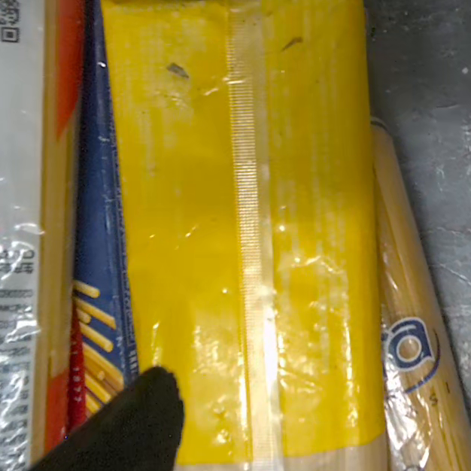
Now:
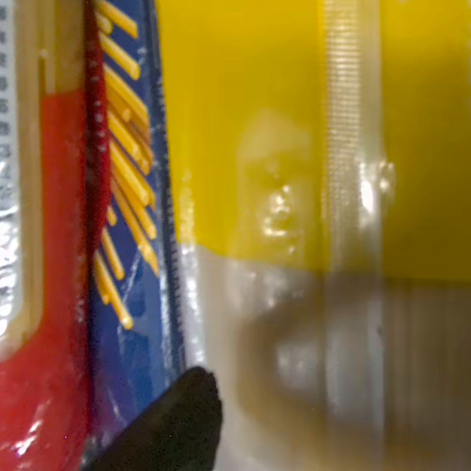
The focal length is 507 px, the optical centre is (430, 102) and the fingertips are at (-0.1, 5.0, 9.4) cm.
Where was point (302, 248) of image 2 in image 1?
[236, 450]
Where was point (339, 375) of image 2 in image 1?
out of view
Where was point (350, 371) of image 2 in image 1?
out of view
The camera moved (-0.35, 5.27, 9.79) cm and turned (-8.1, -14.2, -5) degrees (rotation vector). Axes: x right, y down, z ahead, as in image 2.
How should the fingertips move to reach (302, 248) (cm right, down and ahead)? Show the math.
Match in image 1: (236, 450)
Lens distortion: small, but non-square pixels can throw off triangulation
Estimated depth ≈ 9.1 cm
Right of the camera = (x - centre x) × depth / focal length = (302 - 430) × 9.1 / 507 = -2.3 cm
Down from the camera = (y - centre y) × depth / focal length = (248 - 102) × 9.1 / 507 = 2.6 cm
Offset = (right, down, depth) - fingertips = (-2.3, 2.6, 9.1) - (-0.1, 5.0, 9.4) = (-2.2, -2.4, -0.3) cm
Between the fingers? no
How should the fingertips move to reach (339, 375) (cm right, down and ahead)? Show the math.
Match in image 1: out of view, so can't triangulate
Estimated depth ≈ 9.3 cm
Right of the camera ≈ -1.6 cm
Down from the camera ≈ 4.7 cm
Offset = (right, down, depth) - fingertips = (-1.6, 4.7, 9.3) - (-0.1, 5.0, 9.4) = (-1.5, -0.3, -0.1) cm
Between the fingers? yes
